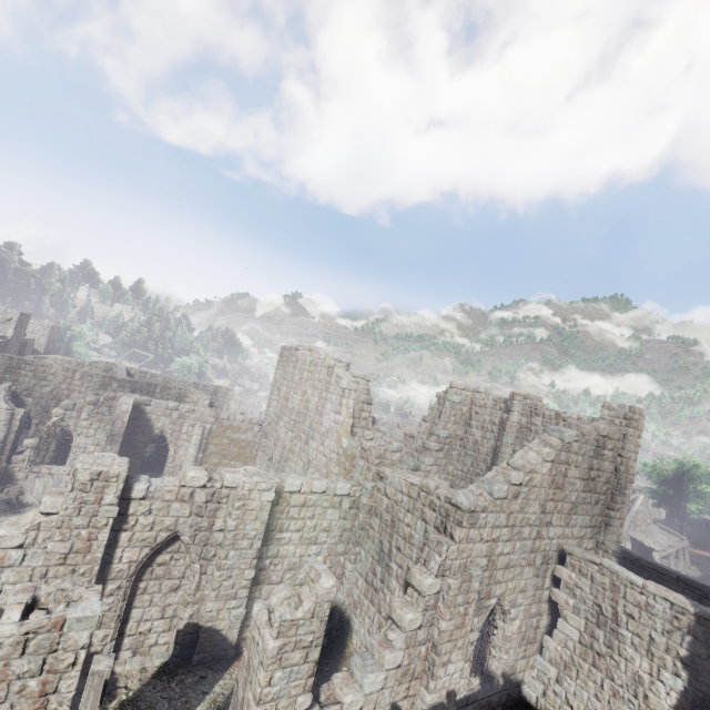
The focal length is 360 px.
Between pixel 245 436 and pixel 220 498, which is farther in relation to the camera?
pixel 245 436

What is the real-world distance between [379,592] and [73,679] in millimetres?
9778

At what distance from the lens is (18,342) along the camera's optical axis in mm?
36125

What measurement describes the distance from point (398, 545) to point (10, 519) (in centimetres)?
1181

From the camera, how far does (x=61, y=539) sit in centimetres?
966

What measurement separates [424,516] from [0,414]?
75.0ft

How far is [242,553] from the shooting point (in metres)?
12.1

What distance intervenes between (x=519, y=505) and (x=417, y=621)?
16.9 ft

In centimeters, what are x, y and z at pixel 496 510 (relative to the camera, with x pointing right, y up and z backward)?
(468, -515, -1173)

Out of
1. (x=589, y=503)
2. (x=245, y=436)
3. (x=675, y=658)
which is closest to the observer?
(x=675, y=658)

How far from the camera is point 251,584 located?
1238cm

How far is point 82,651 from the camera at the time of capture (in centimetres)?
590

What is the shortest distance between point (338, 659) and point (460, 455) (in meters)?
13.4

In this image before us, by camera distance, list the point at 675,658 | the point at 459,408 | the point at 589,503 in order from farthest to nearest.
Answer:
the point at 459,408, the point at 589,503, the point at 675,658

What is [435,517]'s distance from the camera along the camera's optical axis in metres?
11.8

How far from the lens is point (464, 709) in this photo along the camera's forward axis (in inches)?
449

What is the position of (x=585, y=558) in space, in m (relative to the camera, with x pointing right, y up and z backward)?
(8.26, -7.30, -12.73)

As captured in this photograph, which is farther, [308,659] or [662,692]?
[662,692]

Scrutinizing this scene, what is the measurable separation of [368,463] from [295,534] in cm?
395

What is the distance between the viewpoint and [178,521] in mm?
11422

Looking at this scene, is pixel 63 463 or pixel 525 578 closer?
pixel 525 578

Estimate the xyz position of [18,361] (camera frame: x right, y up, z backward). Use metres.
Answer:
(-21.58, -0.39, -22.75)

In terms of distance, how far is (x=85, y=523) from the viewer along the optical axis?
991 centimetres
